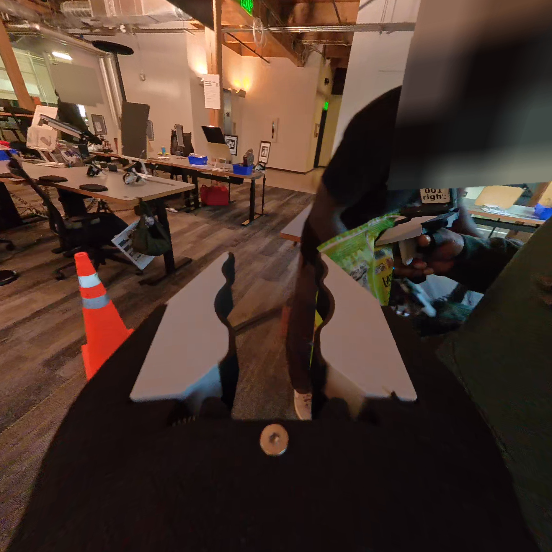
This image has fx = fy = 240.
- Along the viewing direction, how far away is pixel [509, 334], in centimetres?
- around 22.5 cm
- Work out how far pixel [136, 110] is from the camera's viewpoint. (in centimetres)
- around 210.4 cm
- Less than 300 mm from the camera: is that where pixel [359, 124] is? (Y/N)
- N
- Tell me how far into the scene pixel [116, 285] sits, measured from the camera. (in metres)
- around 2.129 m
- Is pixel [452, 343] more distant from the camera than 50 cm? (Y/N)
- N
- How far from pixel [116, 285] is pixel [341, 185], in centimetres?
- around 220.7 cm
